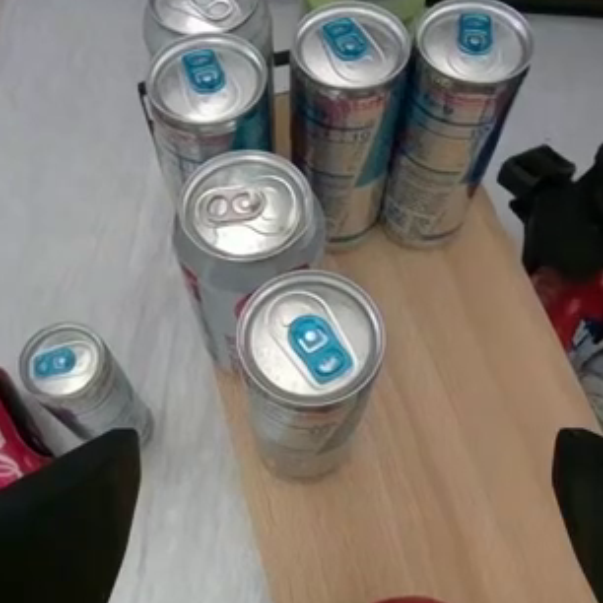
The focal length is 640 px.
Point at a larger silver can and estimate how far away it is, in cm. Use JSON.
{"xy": [207, 81], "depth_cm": 26.9}
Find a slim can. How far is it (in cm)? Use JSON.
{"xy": [308, 330], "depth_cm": 22.4}
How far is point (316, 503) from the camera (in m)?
0.331
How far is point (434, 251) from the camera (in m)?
0.389
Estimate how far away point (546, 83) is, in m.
0.634
